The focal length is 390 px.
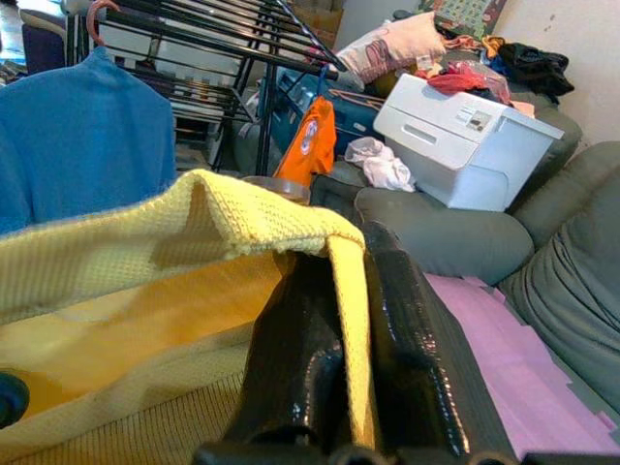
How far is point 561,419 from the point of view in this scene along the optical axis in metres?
0.789

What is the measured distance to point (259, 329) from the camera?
0.062 m

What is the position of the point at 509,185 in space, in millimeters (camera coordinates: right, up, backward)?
(622, 127, -1226)

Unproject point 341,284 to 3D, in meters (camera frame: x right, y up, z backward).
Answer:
(0.005, -0.009, -0.062)

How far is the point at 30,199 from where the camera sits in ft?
2.059

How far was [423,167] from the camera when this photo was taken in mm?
1132

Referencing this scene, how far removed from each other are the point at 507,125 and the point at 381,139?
398mm

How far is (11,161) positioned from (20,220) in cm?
9.9

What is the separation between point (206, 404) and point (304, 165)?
0.855 metres

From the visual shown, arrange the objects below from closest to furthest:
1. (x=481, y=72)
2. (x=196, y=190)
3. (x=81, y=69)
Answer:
(x=196, y=190) < (x=81, y=69) < (x=481, y=72)

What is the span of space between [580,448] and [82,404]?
3.088 feet

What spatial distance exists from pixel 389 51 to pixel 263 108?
47.5 cm

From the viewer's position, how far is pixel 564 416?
31.63 inches

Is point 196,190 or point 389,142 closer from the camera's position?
point 196,190

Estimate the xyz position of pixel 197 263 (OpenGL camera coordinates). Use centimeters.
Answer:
(-1.9, -0.6, -6.7)

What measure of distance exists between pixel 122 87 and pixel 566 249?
1185mm

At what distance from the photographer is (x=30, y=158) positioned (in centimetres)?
60.2

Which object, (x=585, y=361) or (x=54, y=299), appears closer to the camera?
(x=54, y=299)

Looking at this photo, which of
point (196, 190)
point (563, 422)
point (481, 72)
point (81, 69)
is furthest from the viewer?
point (481, 72)

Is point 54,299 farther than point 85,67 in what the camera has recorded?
No

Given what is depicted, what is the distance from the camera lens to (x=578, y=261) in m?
1.062

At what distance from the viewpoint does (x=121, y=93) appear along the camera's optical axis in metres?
0.723

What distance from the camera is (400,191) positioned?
1095 millimetres
